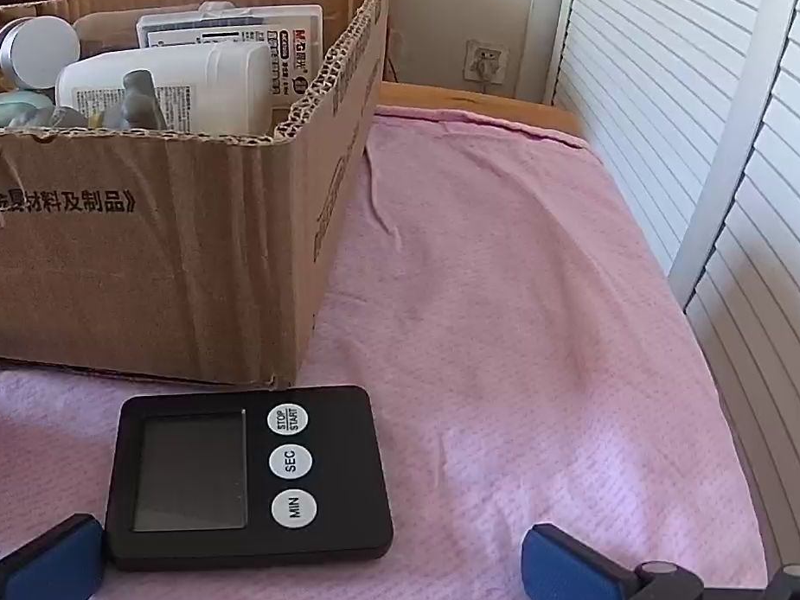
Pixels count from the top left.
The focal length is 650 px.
Input: Which half of the frame is the better place to drop a tool that must not touch the black digital timer, left or right?
Output: right
Input: Which side of the image has the box at pixel (35, 251) in it, right or left?
Output: left
